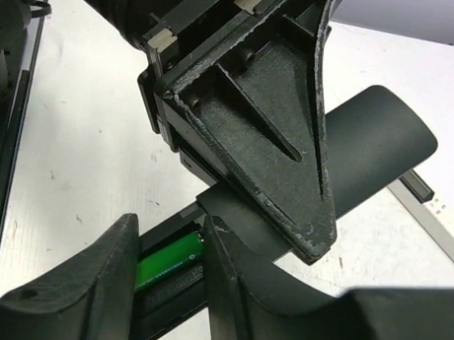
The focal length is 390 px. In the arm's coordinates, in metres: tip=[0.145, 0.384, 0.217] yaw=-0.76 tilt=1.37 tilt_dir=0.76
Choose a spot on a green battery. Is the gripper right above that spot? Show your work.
Green battery: at (169, 260)
Where the gripper would land: (168, 227)
Gap right in the image ≈ 0.001 m
Gap up in the image ≈ -0.013 m
Image right, in the arm's axes = (cos(yaw), sin(yaw)) = (cos(-0.76), sin(-0.76)) = (0.725, -0.689)
Image up, in the arm's axes = (-sin(yaw), cos(yaw)) = (0.689, 0.725)
Move = gap right * image right + gap up * image up = 0.001 * (0.725, -0.689) + (-0.013) * (0.689, 0.725) = (-0.008, -0.010) m
New position = tip + move = (0.145, 0.384) + (-0.008, -0.010) = (0.137, 0.374) m
Length of the move = sqrt((-0.008)^2 + (-0.010)^2) = 0.013 m
Lined up (within 0.02 m)? 0.013 < 0.02, so yes
